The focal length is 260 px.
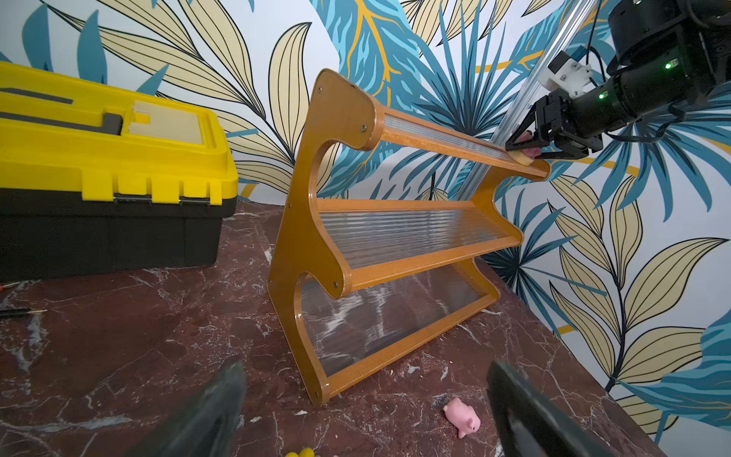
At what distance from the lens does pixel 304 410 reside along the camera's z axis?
30.4 cm

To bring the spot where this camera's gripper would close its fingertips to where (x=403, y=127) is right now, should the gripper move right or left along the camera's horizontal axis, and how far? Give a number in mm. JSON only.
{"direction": "right", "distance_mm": 36}

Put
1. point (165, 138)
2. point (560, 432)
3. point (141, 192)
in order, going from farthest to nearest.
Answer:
point (165, 138) → point (141, 192) → point (560, 432)

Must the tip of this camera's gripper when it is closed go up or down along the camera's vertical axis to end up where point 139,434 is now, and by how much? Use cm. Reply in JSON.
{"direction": "down", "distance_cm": 12.9}

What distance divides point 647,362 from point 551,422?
0.747m

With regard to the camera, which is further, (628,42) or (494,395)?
(628,42)

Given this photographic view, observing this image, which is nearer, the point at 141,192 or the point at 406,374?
the point at 141,192

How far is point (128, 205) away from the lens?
27.6 centimetres

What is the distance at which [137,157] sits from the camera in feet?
0.873

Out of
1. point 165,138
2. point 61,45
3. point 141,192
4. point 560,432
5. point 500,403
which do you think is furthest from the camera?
point 61,45

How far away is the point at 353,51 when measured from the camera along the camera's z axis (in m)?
0.501

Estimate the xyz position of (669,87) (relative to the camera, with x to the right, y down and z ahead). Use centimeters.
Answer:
(33.3, -14.3, 27.9)

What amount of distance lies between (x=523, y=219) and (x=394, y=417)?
2.107 feet

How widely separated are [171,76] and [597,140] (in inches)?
25.92

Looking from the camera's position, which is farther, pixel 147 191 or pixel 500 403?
pixel 147 191

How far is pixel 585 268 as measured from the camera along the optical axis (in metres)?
0.623

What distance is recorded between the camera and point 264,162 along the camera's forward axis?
54.9 cm

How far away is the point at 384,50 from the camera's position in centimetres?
52.6

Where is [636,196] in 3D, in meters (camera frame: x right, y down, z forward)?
(0.589, -0.063, 0.554)

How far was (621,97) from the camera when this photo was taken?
12.32 inches

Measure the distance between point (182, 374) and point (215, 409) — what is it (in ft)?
0.911

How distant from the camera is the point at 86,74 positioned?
364mm

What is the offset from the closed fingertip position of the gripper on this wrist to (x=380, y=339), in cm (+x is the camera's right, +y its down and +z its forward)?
(2.5, 12.1, 32.4)

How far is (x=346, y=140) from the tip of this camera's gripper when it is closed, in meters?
0.184

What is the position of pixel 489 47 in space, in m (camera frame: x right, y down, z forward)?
(0.304, -0.413, 0.627)

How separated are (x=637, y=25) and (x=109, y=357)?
2.230ft

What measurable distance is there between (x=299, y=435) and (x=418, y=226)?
31.4cm
